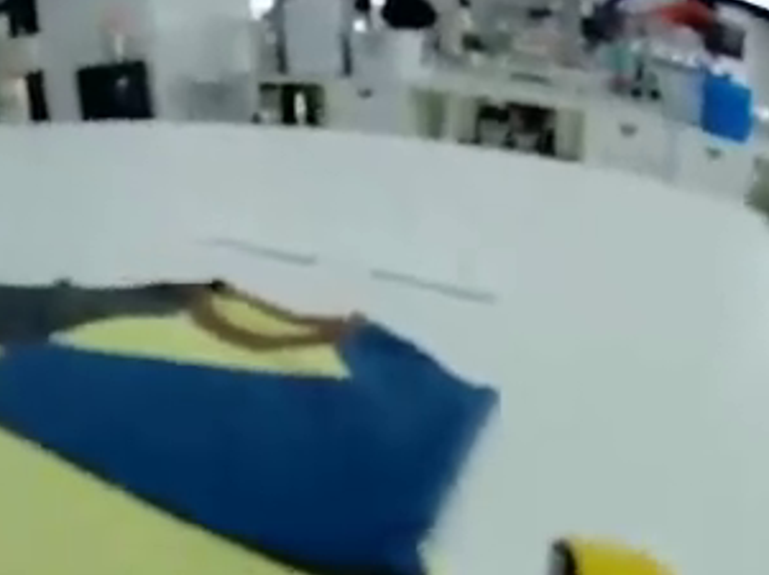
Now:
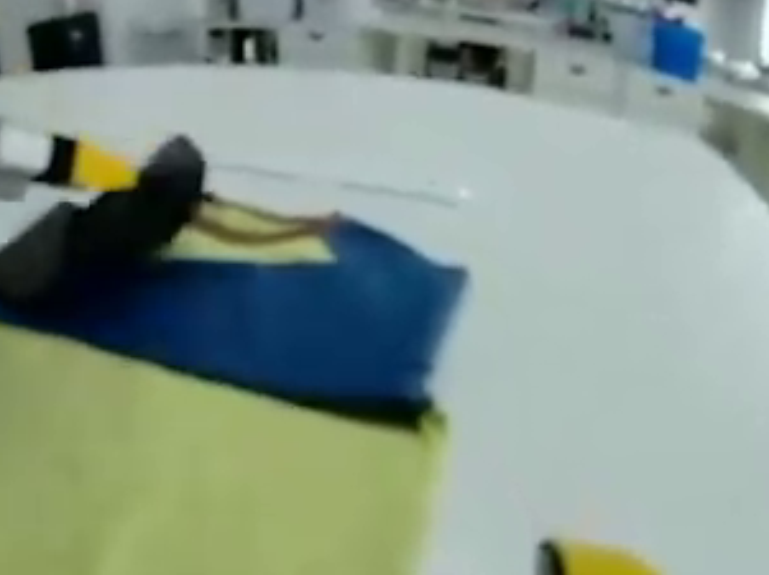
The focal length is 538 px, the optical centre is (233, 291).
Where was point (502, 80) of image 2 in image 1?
[550, 143]
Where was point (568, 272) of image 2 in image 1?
[611, 391]
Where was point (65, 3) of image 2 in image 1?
[115, 50]
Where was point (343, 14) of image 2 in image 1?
[392, 70]
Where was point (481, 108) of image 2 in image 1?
[526, 180]
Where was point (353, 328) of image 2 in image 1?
[356, 468]
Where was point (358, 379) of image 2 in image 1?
[351, 537]
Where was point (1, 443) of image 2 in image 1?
out of view
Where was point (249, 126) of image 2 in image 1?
[276, 199]
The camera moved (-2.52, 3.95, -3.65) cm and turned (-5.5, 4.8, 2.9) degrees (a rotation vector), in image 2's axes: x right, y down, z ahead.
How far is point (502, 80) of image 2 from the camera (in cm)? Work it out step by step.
Match in image 1: (550, 143)
Lens distortion: too large to triangulate
Depth by eye ≈ 418.4 cm
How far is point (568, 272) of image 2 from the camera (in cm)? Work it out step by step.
Match in image 1: (611, 391)
Lens distortion: too large to triangulate
Depth by eye ≈ 34.5 cm
